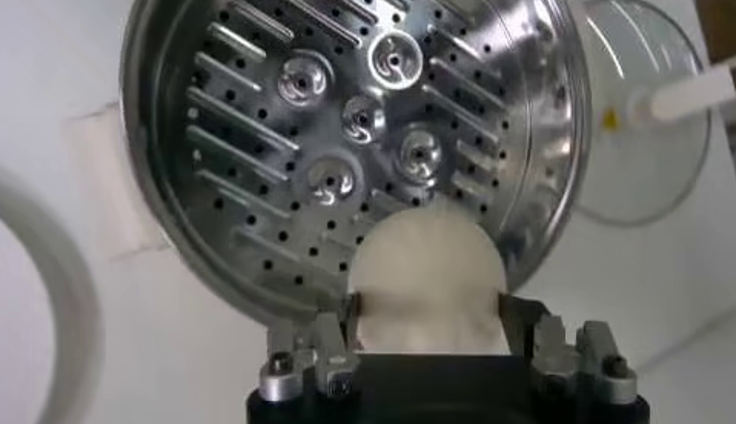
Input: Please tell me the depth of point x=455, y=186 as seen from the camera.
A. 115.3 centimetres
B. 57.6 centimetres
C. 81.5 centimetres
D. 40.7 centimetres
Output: D
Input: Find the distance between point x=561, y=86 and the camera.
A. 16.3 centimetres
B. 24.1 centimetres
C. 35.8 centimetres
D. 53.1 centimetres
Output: C
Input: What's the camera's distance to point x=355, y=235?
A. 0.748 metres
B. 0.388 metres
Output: B
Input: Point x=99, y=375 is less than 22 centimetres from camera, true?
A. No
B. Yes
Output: A
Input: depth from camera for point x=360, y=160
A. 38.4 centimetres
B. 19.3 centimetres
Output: A
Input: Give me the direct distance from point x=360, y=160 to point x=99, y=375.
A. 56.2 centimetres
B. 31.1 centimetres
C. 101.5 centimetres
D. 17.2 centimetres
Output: B
